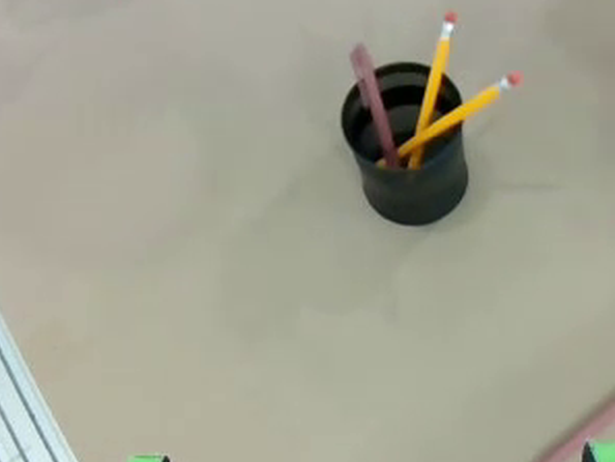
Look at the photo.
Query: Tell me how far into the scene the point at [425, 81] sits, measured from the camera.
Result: Approximately 512 mm.
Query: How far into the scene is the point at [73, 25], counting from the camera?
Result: Approximately 728 mm.
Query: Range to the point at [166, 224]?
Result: Approximately 617 mm.
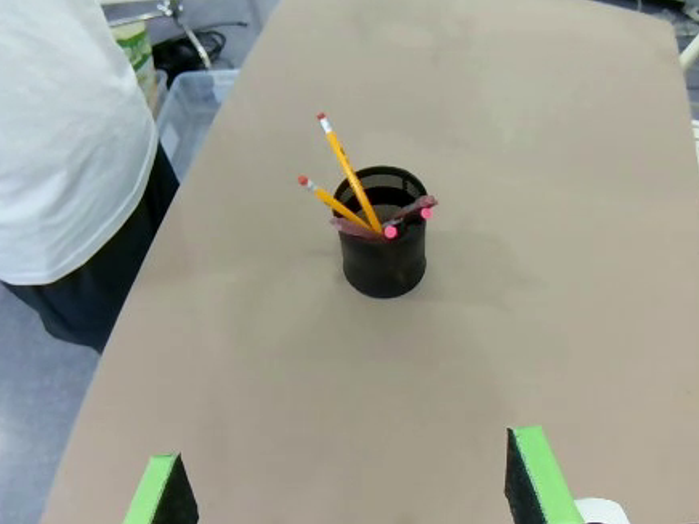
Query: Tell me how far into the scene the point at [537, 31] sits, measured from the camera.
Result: Approximately 754 mm.
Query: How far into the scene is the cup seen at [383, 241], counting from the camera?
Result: Approximately 480 mm.
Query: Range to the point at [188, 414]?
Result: Approximately 515 mm.
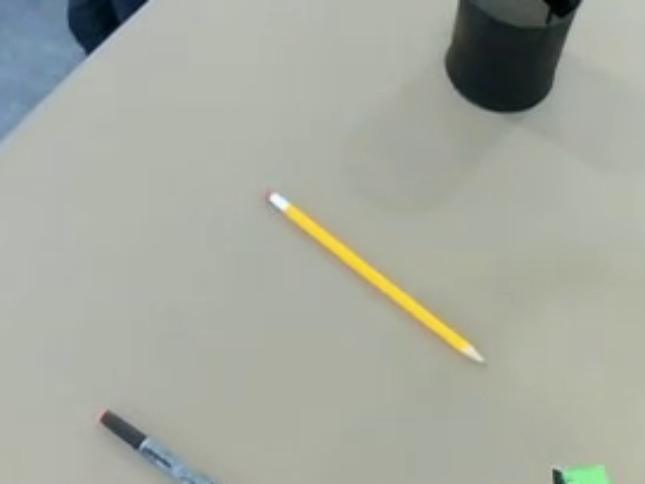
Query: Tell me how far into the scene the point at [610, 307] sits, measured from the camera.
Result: Approximately 552 mm.
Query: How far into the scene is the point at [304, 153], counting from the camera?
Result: Approximately 600 mm.
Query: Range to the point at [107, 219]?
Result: Approximately 581 mm.
